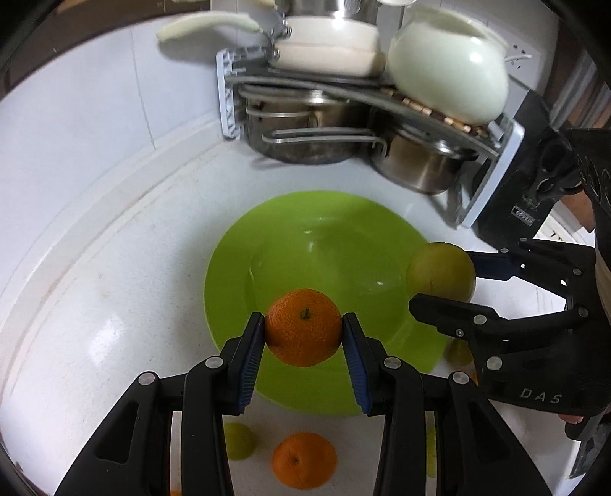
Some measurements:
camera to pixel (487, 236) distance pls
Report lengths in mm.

Depth: 252 millimeters.

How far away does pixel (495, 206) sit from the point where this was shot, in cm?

Pixel (495, 206) sits about 22.6 centimeters away.

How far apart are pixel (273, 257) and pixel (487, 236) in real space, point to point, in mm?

About 286 millimeters, straight-line.

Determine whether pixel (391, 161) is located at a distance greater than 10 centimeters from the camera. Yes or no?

yes

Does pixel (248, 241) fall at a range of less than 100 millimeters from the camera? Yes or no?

no

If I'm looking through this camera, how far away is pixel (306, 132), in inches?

Its depth is about 9.8 inches.

